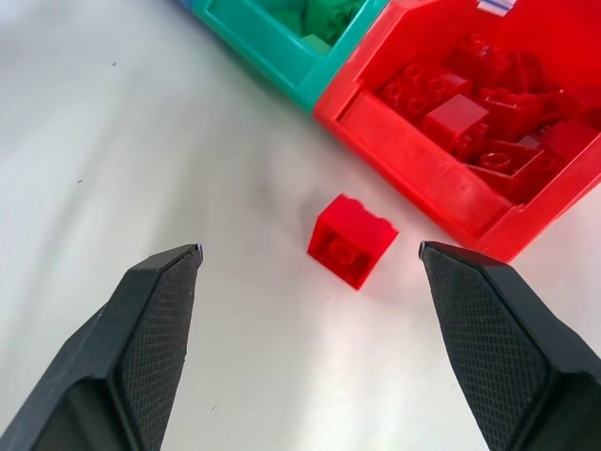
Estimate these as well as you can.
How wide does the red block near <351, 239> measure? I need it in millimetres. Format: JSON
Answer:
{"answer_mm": 31}
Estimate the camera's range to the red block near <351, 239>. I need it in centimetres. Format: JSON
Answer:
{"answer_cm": 15.6}
